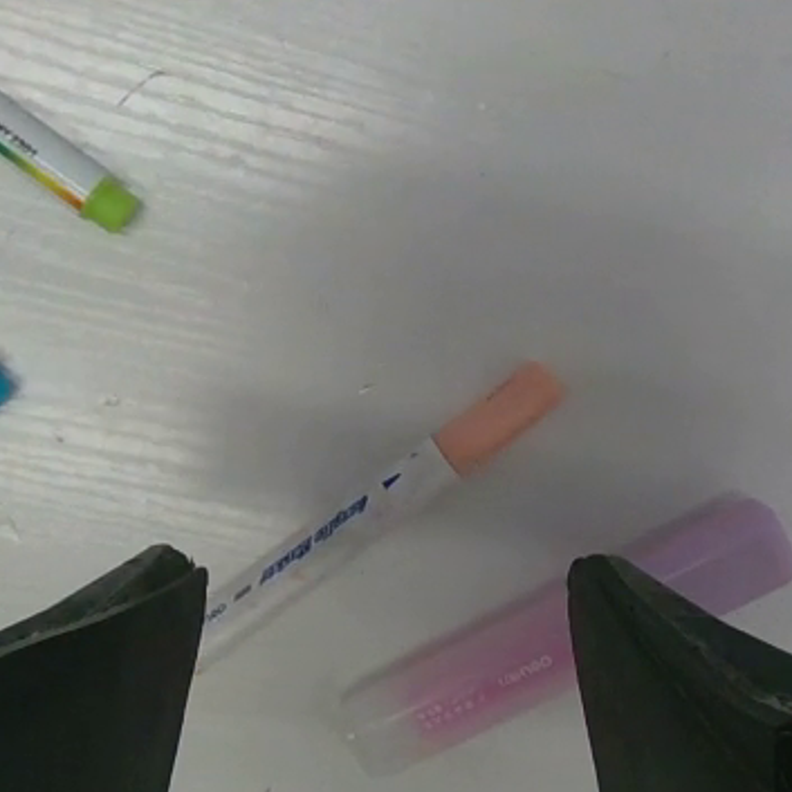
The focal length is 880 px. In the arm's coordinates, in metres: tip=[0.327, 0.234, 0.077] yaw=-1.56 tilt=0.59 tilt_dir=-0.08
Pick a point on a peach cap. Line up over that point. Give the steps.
Peach cap: pixel (499, 413)
Spot straight below the gripper: (371, 466)
Offset right in the picture ≈ 0.029 m
Offset up in the picture ≈ 0.015 m
Picture right, in the arm's axes = (cos(yaw), sin(yaw)) = (cos(-1.56), sin(-1.56)) = (0.011, -1.000)
Picture up, in the arm's axes = (-sin(yaw), cos(yaw)) = (1.000, 0.011)
Move = offset right × picture right + offset up × picture up = 0.029 × (0.011, -1.000) + 0.015 × (1.000, 0.011) = (0.015, -0.029) m
Target = tip + move = (0.327, 0.234) + (0.015, -0.029) = (0.342, 0.205) m
Distance to move = √(0.015² + (-0.029)²) = 0.033 m
Lined up before moving (within 0.02 m)? 0.033 ≥ 0.02, so no
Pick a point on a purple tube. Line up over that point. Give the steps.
Purple tube: pixel (512, 654)
Spot straight below the gripper: (371, 466)
Offset right in the picture ≈ 0.035 m
Offset up in the picture ≈ -0.045 m
Picture right, in the arm's axes = (cos(yaw), sin(yaw)) = (cos(-1.56), sin(-1.56)) = (0.011, -1.000)
Picture up, in the arm's axes = (-sin(yaw), cos(yaw)) = (1.000, 0.011)
Move = offset right × picture right + offset up × picture up = 0.035 × (0.011, -1.000) + (-0.045) × (1.000, 0.011) = (-0.045, -0.035) m
Target = tip + move = (0.327, 0.234) + (-0.045, -0.035) = (0.282, 0.199) m
Distance to move = √((-0.045)² + (-0.035)²) = 0.057 m
Lined up before moving (within 0.02 m)? 0.057 ≥ 0.02, so no
